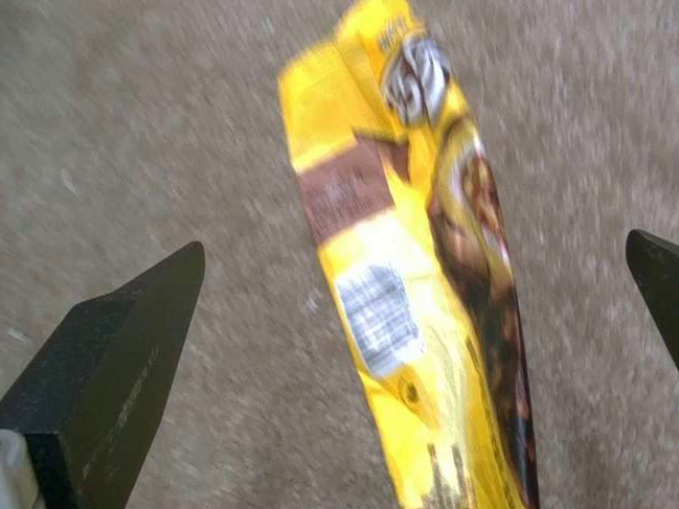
### I'm trying to figure out if point (221, 184) or the wrapper near (403, 285) is closer to the camera. Which? Answer in JSON.
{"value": "wrapper near (403, 285)"}

### Work out how far the wrapper near (403, 285) is from point (125, 33). Measure in mm. Answer in JSON.
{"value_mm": 160}

### Is point (652, 126) nearer the camera than point (125, 33) is? Answer in JSON.
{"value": true}

